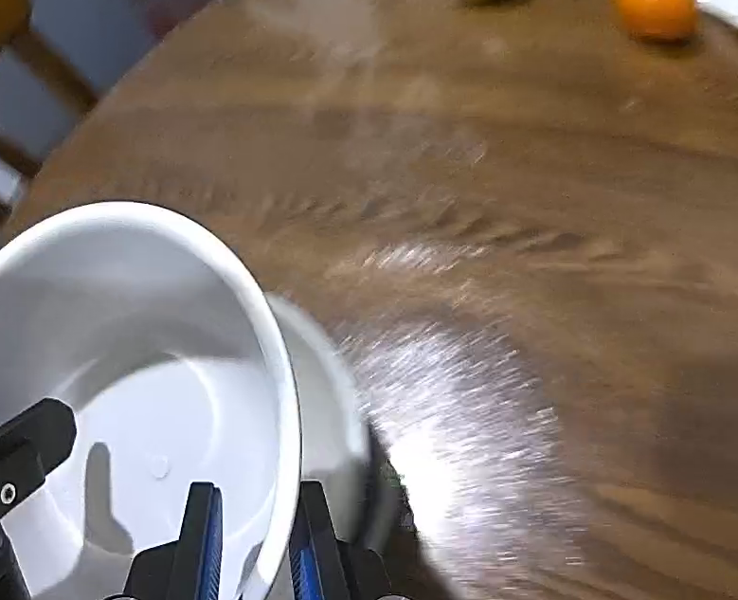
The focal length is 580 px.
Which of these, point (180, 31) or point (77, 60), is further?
point (77, 60)

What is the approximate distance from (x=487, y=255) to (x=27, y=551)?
232mm

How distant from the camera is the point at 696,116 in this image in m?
0.30

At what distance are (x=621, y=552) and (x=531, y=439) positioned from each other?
60mm

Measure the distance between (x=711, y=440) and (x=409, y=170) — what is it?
0.686ft

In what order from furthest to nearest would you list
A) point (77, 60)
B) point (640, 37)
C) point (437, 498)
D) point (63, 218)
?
point (77, 60) → point (640, 37) → point (437, 498) → point (63, 218)

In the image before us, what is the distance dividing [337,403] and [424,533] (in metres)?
0.07

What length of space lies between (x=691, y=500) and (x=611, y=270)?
11.1cm

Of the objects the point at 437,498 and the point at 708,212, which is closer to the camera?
the point at 437,498

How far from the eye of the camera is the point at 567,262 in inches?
10.61

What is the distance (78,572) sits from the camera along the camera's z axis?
14.1 cm

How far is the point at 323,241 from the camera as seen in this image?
30.9cm

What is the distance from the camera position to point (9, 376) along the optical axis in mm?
146

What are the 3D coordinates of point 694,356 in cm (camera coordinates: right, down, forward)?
(14.6, 2.1, 23.0)

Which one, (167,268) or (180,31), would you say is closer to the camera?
(167,268)

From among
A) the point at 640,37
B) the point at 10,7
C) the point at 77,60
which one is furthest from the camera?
the point at 77,60

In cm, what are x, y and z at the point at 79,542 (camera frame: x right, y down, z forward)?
(-8.4, 7.2, 14.7)

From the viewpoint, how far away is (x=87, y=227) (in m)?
0.13

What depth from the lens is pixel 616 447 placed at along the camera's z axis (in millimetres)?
217

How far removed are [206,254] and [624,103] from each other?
0.30 meters

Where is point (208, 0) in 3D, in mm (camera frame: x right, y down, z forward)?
(-349, -729, 1239)

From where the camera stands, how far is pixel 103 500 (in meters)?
0.15

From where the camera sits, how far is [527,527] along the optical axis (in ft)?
0.68
